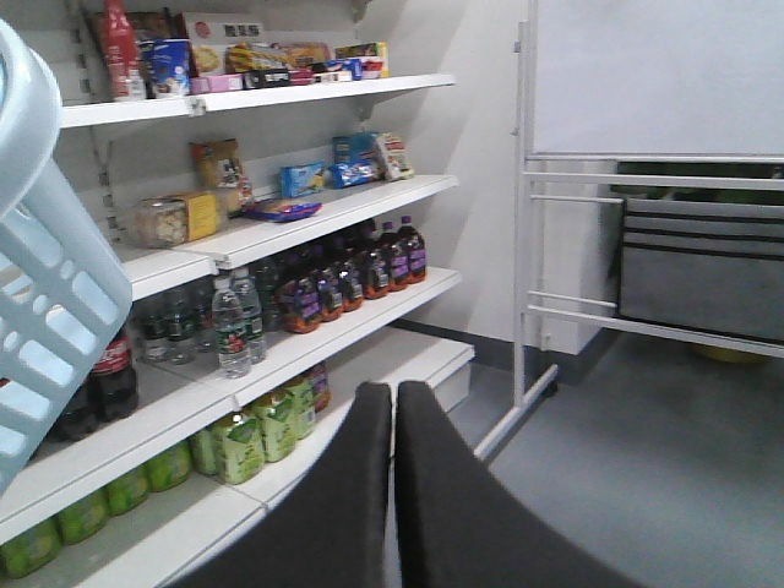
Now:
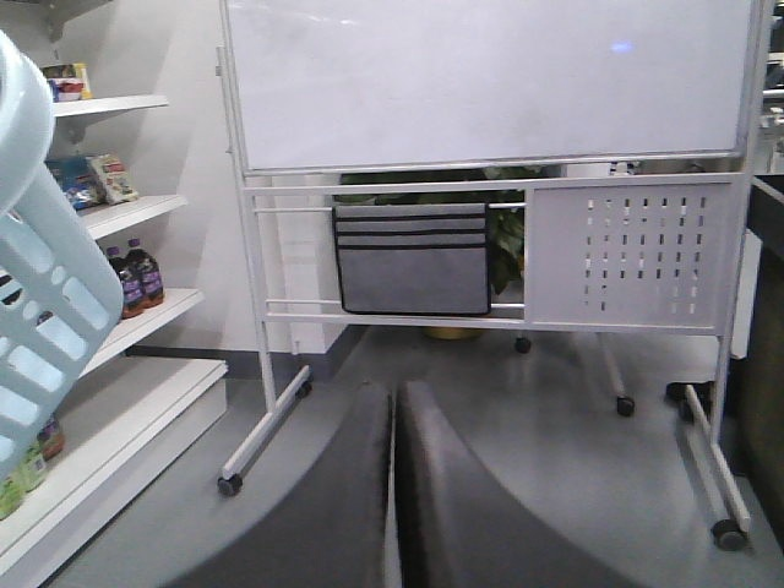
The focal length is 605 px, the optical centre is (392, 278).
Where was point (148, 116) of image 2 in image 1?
[429, 96]
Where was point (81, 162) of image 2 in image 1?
[367, 139]
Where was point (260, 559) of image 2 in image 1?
on the gripper
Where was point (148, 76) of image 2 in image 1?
[435, 55]
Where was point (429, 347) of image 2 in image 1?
[698, 366]
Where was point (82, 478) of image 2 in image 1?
hidden
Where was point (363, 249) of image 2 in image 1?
[654, 249]
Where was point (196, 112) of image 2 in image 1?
[476, 91]
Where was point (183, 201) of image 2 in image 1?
[454, 182]
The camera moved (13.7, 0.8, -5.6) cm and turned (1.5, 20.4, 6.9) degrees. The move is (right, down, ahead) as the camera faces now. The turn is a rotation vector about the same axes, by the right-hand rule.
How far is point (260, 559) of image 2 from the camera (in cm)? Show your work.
Same point in image 1: it moves with the camera, so can't triangulate
Depth by eye ≈ 6.2 cm
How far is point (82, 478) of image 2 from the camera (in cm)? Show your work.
Same point in image 1: hidden, so can't triangulate
Depth by eye ≈ 141.6 cm
